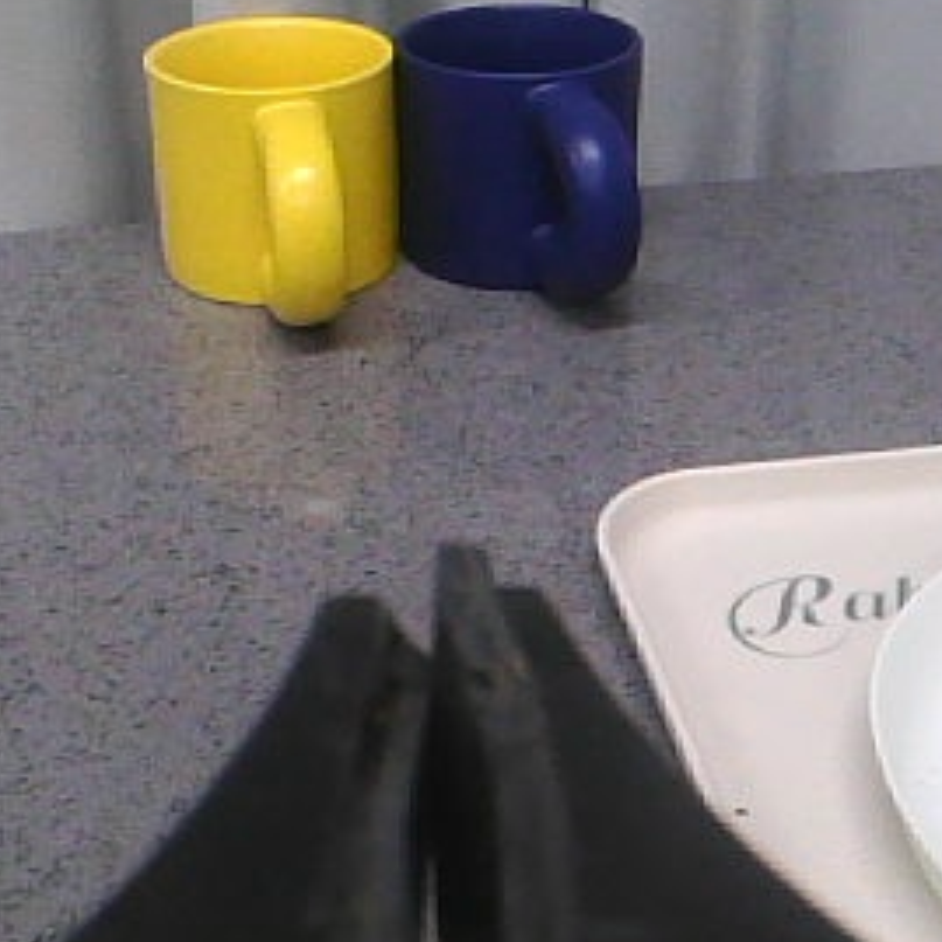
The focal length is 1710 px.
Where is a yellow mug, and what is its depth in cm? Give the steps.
Position in the image: (267, 110)
Edge pixels: (156, 175), (394, 165)
Apparent span = √((394 - 156)² + (175 - 165)²) = 238 px
True span ≈ 8.4 cm
Depth = focal length × true span / apparent span = 1710 × 8.4 / 238 = 60.4 cm
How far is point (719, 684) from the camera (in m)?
0.408
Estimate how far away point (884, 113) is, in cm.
70.3
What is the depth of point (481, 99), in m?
0.579
